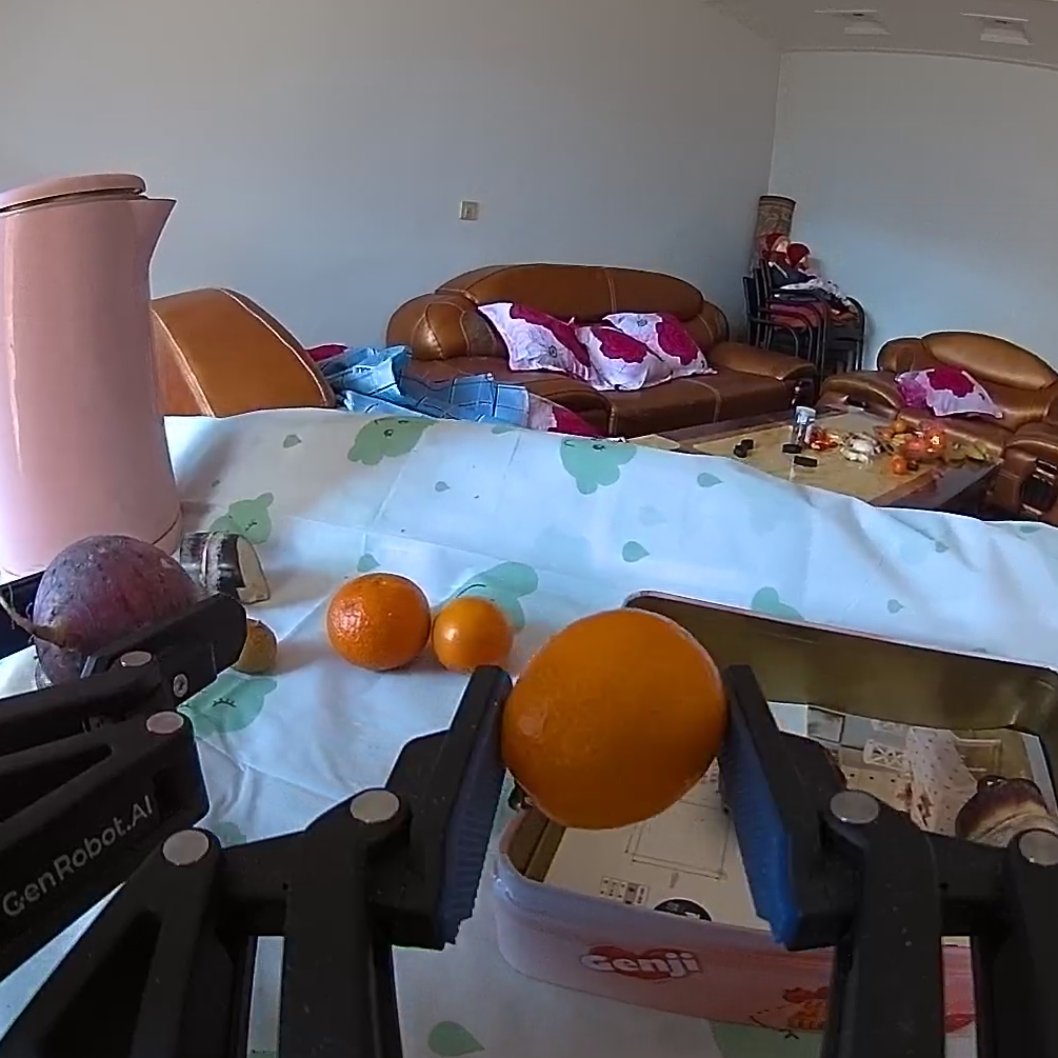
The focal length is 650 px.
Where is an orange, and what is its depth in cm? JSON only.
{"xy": [614, 719], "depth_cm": 9.6}
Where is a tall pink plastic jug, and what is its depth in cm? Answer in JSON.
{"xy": [64, 462], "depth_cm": 25.9}
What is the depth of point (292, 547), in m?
0.35
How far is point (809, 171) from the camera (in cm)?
406.4
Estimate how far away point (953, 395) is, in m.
3.04
